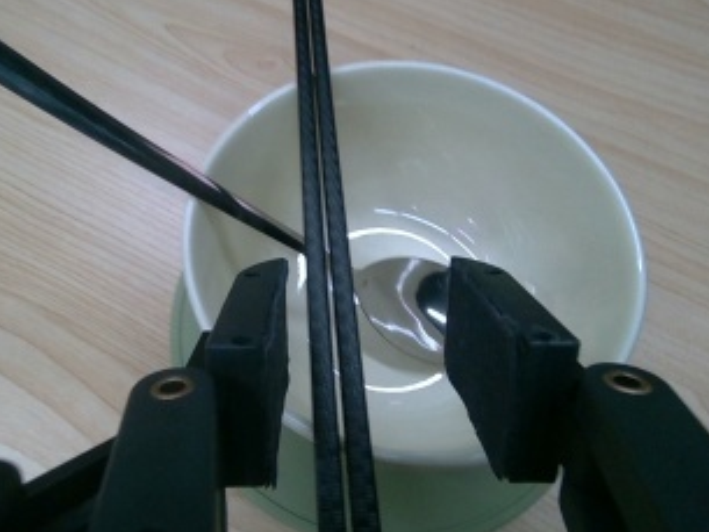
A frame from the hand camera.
[INFO] farther one between the dark spoon @ [66, 108] and the spot at [43, 163]: The spot at [43, 163]
[INFO] farther one between the spot at [217, 15] and the spot at [405, 263]: The spot at [217, 15]
[INFO] farther one between the cream bowl @ [531, 182] and the spot at [484, 19]: The spot at [484, 19]
